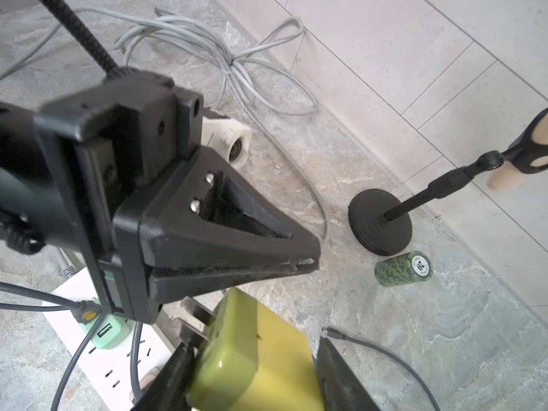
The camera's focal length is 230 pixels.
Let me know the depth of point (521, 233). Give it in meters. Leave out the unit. 0.423
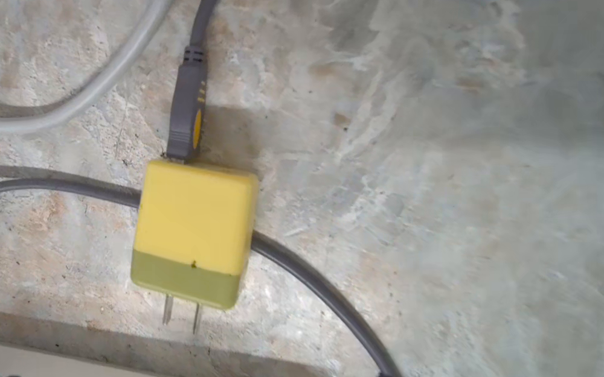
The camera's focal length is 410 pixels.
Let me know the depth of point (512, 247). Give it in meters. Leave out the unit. 0.165
